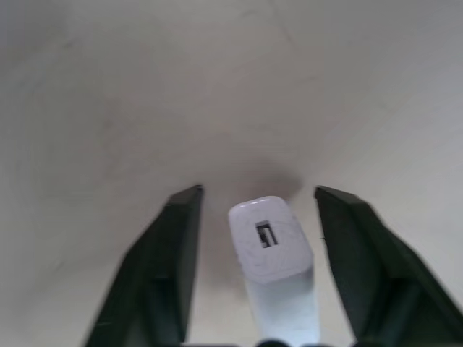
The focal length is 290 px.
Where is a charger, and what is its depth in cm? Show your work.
Location: (271, 253)
Edge pixels: (246, 283), (313, 265)
Size in pixels = √((313 − 246)² + (283 − 265)²) = 69 px
Actual size ≈ 2.0 cm
Distance = focal length × actual size ÷ size in pixels = 290 × 2.0 ÷ 69 = 8.4 cm
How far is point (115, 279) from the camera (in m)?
0.069
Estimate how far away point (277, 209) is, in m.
0.097
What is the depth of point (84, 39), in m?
0.081
